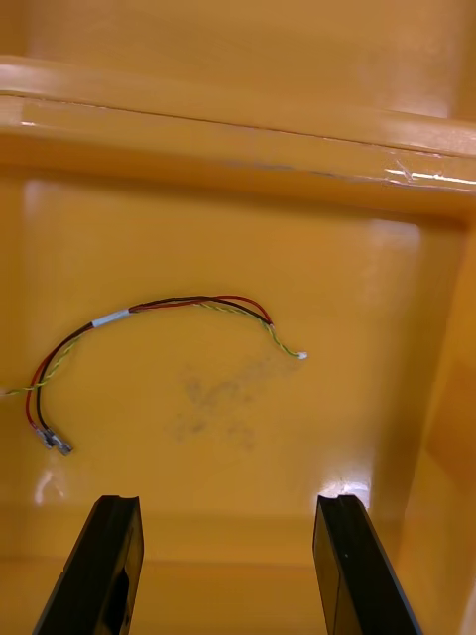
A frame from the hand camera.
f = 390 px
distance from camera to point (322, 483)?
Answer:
roughly 11.2 in
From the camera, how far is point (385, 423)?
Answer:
roughly 10.9 in
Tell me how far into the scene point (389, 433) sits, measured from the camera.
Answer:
roughly 11.0 in
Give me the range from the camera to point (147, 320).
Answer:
roughly 9.8 in
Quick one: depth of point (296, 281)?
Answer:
roughly 9.9 in
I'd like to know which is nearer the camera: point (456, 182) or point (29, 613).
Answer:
point (456, 182)
